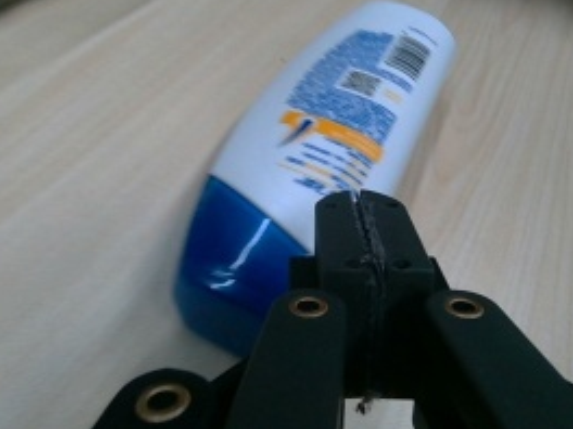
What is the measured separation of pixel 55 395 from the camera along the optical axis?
0.128 m

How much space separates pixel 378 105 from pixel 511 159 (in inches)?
3.64

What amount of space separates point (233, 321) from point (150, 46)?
0.143 metres

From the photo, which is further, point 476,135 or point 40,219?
point 476,135

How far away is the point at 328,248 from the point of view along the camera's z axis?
0.279 feet

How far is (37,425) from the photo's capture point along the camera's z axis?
0.405ft

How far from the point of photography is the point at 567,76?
0.273 m

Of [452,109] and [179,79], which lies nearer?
[179,79]

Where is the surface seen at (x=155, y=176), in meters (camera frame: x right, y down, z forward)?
(-0.047, -0.014, 0.172)

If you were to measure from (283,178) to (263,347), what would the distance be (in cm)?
8.1

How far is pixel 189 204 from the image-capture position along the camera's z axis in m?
0.168

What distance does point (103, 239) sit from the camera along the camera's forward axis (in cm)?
15.5

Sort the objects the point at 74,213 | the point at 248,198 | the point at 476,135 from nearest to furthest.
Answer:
the point at 248,198, the point at 74,213, the point at 476,135

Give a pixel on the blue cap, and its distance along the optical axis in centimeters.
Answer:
[228, 265], 12.6 centimeters

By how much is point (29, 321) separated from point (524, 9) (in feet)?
1.122

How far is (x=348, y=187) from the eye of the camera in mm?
143

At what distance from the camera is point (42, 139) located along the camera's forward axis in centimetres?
17.1

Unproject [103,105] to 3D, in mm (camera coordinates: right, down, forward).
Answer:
(-71, -43, 186)
